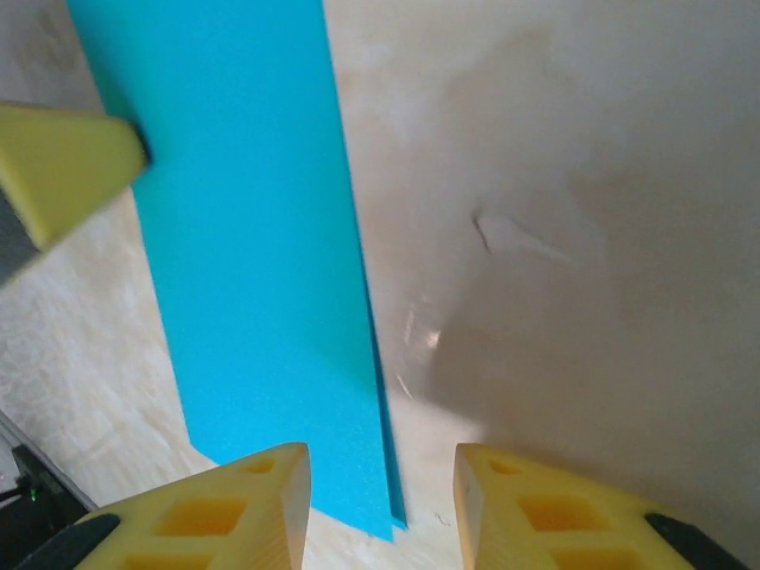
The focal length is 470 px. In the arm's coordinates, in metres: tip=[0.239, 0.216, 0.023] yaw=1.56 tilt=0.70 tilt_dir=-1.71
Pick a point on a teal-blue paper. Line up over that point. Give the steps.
Teal-blue paper: at (226, 83)
Where the gripper would land: (424, 431)
Gap right in the image ≈ -0.058 m
Gap up in the image ≈ 0.073 m
Image right, in the arm's axes = (cos(yaw), sin(yaw)) = (cos(1.56), sin(1.56)) = (0.011, 1.000)
Image up, in the arm's axes = (-sin(yaw), cos(yaw)) = (-1.000, 0.011)
Move = gap right × image right + gap up × image up = -0.058 × (0.011, 1.000) + 0.073 × (-1.000, 0.011) = (-0.074, -0.057) m
Target = tip + move = (0.239, 0.216) + (-0.074, -0.057) = (0.165, 0.159) m
Distance to move = √((-0.074)² + (-0.057)²) = 0.093 m
Lined up before moving (within 0.02 m)? 0.093 ≥ 0.02, so no
